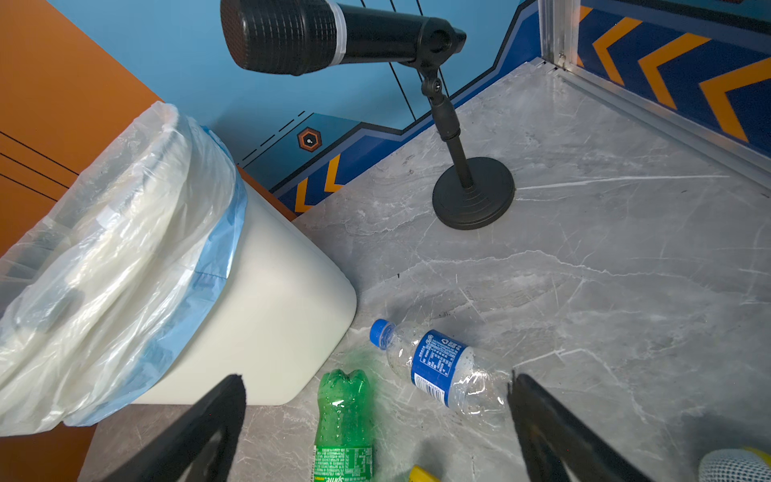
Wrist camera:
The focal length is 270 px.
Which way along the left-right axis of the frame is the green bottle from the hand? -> left
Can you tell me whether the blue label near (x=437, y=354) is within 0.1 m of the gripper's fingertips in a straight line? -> no
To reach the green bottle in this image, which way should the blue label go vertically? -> down
